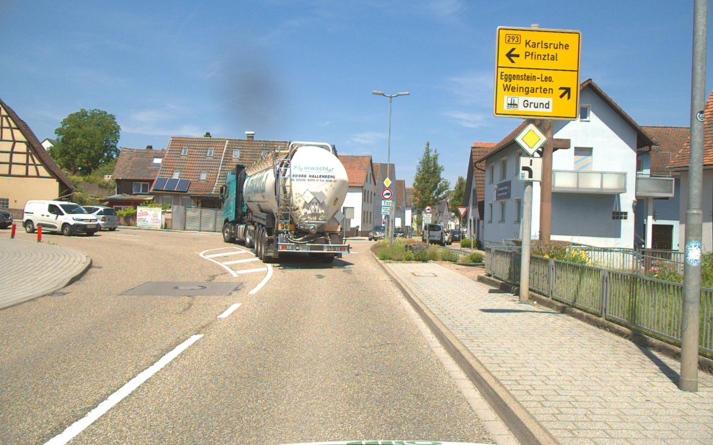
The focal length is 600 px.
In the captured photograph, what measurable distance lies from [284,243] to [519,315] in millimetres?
10553

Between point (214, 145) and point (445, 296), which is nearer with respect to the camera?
point (445, 296)

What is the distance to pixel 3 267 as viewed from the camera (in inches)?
639

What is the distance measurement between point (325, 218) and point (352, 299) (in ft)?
22.8

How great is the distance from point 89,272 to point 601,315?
1371 centimetres

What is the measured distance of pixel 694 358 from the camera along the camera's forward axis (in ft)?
20.1

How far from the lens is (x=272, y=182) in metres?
18.6

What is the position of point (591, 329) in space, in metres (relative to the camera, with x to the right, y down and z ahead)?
(3.06, 1.41, 8.03)

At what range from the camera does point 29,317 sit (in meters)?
9.38

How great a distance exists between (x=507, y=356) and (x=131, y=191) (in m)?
55.5

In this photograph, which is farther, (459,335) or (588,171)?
(588,171)

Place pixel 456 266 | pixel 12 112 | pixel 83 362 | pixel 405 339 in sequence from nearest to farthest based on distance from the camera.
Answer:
1. pixel 83 362
2. pixel 405 339
3. pixel 456 266
4. pixel 12 112

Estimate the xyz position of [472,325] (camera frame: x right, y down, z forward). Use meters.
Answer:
(1.52, 1.39, 8.24)

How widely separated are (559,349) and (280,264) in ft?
48.3

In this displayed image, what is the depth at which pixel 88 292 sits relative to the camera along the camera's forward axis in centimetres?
1262

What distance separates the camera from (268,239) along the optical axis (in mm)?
20131

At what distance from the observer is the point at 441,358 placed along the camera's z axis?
6.81 m

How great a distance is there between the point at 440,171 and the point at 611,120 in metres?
20.9

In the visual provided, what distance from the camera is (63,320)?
358 inches

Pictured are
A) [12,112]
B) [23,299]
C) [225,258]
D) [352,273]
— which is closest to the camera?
[23,299]

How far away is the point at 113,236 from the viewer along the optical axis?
3521 cm

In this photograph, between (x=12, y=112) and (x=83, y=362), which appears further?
(x=12, y=112)

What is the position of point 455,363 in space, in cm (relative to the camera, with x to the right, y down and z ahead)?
(102, 150, 652)
